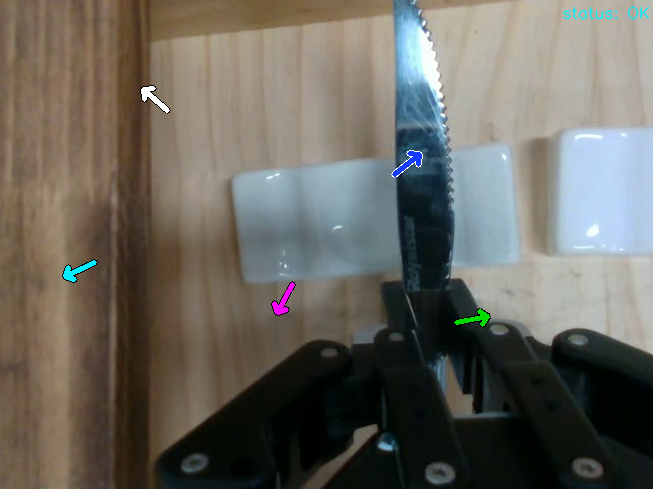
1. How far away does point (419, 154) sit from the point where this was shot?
Approx. 171mm
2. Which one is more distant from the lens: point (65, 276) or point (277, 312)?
Point (277, 312)
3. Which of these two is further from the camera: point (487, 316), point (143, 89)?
Point (487, 316)
